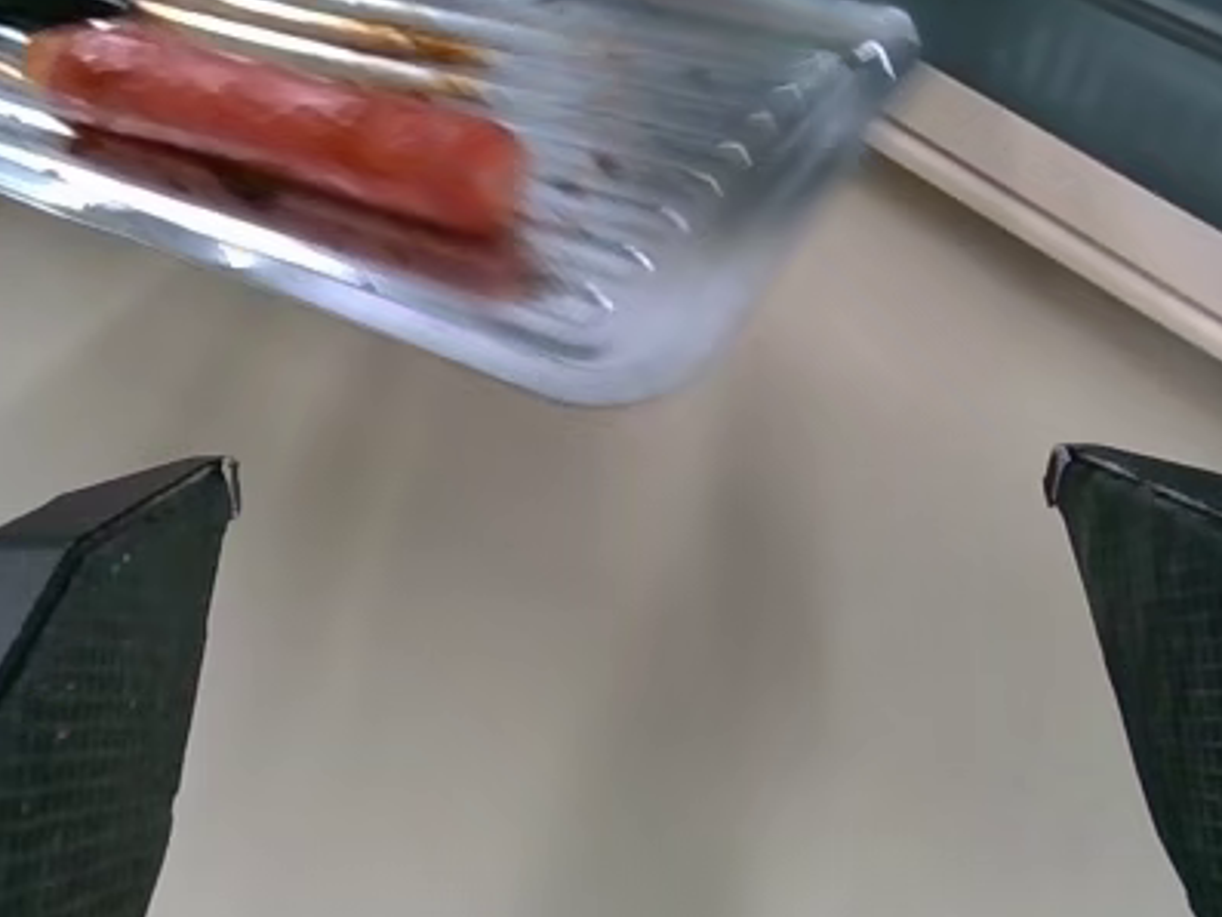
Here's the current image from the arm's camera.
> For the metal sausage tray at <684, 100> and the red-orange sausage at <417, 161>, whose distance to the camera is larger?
The metal sausage tray, it's more distant.
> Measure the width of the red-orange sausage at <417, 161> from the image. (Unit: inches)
About 0.7 in, judging by the image.
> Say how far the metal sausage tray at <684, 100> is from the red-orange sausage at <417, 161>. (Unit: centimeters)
That's roughly 5.6 cm.
